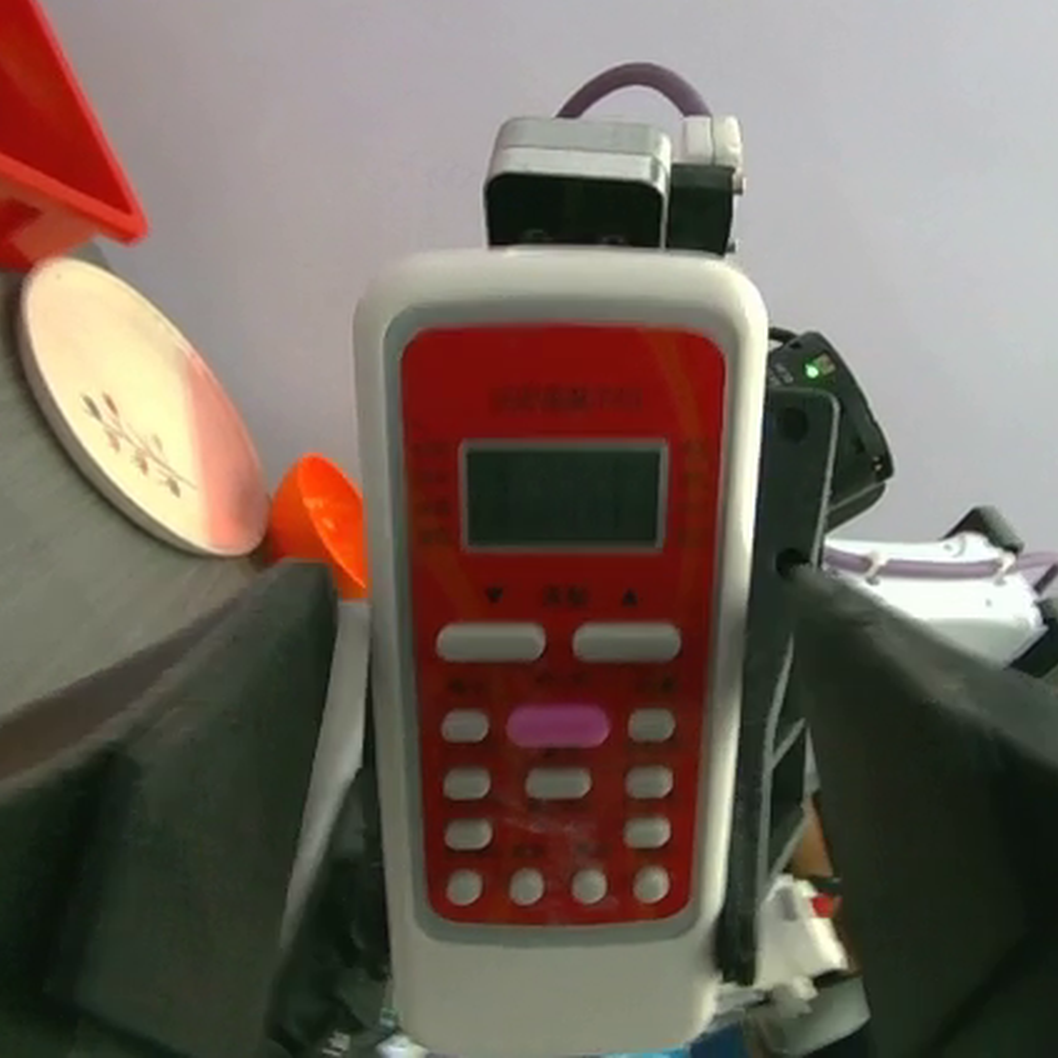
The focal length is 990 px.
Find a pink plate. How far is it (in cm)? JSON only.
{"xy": [136, 406], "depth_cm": 60.0}
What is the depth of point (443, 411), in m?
0.124
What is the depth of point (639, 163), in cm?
22.0
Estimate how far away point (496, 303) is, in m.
0.121
